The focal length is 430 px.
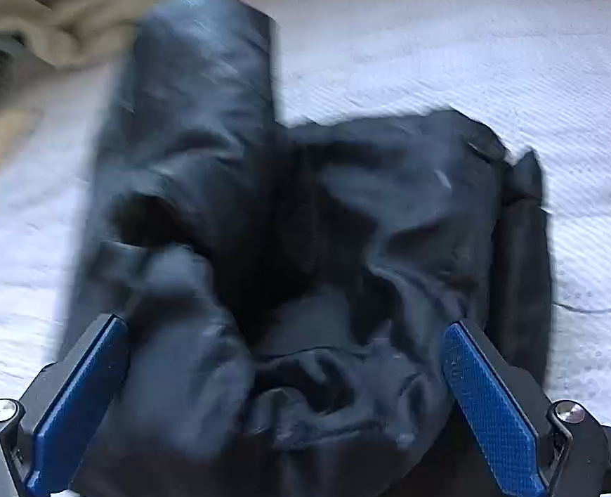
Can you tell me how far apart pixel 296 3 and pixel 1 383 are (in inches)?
24.42

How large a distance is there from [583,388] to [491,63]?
0.290 meters

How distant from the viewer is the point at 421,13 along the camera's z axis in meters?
0.436

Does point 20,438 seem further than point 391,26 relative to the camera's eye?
No

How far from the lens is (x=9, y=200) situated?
54.9 cm

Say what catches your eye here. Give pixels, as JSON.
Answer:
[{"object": "jacket", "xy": [303, 301]}]

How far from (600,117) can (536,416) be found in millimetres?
299

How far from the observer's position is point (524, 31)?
353 millimetres

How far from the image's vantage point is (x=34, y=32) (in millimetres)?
722

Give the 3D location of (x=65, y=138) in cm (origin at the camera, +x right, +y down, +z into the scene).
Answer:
(-37.3, -16.4, 58.5)

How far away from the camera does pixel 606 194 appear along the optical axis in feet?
0.770

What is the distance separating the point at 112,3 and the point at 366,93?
2.303ft

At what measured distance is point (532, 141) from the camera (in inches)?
11.03

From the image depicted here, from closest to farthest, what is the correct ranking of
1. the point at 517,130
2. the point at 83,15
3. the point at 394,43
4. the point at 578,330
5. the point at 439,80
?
the point at 578,330
the point at 517,130
the point at 439,80
the point at 394,43
the point at 83,15

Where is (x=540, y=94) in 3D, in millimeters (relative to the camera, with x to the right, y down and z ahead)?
(195, -120, 302)

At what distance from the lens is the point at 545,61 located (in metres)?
0.322

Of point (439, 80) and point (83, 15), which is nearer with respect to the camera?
point (439, 80)

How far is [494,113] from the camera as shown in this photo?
0.309 m
